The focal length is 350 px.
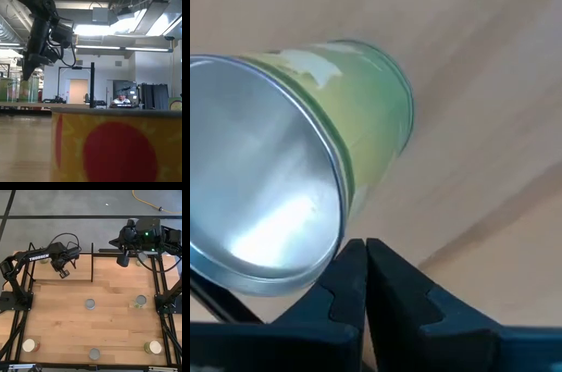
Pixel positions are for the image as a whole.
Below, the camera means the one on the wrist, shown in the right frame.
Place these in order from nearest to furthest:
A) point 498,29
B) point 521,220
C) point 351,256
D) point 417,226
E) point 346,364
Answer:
point 346,364
point 351,256
point 498,29
point 417,226
point 521,220

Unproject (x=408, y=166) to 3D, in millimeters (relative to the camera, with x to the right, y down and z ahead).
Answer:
(15, -9, 179)

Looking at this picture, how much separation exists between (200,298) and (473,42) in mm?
300

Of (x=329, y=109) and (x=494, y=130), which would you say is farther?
(x=494, y=130)

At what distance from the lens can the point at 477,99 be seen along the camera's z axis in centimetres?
15.9

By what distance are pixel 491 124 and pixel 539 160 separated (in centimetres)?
2.6

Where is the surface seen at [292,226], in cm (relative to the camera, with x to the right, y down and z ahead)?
(-3.1, 1.5, 12.8)

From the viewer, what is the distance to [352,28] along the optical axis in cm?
15.9

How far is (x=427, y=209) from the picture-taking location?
0.609 ft

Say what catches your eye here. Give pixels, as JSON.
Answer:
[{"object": "silvery-topped can", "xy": [333, 228]}]

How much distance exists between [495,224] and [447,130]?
0.290 ft

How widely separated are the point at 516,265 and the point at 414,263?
7.6 cm

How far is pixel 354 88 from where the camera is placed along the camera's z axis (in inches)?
4.84

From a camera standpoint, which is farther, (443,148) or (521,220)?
(521,220)

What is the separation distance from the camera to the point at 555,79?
149 millimetres

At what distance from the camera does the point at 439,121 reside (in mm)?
167

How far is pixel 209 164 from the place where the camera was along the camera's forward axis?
0.126 meters

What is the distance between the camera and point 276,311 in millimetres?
258
